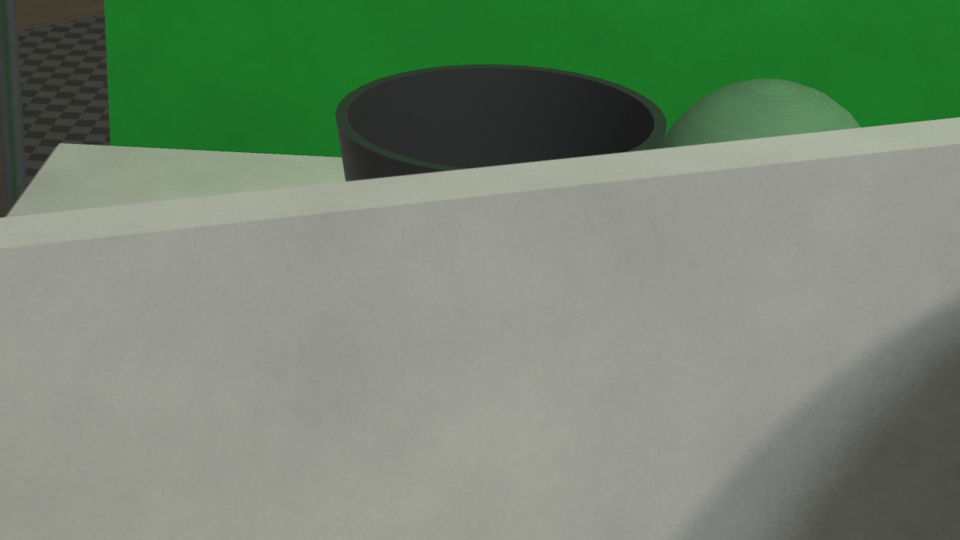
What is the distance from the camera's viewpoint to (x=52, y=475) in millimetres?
373

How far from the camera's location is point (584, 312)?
15.65 inches

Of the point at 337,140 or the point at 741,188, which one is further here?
the point at 337,140

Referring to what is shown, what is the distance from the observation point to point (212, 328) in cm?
37.3

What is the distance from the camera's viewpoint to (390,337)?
1.264 feet

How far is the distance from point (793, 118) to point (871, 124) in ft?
0.85

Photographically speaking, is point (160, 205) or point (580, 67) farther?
point (580, 67)

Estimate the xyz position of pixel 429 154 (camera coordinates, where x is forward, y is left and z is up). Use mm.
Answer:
(570, 13, 30)

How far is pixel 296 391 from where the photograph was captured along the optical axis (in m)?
0.38

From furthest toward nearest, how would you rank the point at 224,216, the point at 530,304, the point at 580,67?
the point at 580,67 > the point at 530,304 > the point at 224,216

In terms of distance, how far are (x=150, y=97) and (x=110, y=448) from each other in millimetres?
503

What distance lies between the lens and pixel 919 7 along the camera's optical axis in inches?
32.54

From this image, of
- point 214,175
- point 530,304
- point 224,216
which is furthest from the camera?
point 214,175

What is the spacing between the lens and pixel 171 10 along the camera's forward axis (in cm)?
84.8

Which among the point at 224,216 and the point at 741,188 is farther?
the point at 741,188

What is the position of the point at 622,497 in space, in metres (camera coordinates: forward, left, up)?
(0.417, -0.027, -0.044)

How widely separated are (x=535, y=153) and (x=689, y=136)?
5.4cm

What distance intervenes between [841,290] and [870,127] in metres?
0.03

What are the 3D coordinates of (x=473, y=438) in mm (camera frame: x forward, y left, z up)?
(400, 1, -31)

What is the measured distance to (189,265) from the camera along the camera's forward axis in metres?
0.37

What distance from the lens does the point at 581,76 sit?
565 mm

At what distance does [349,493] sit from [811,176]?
4.07 inches
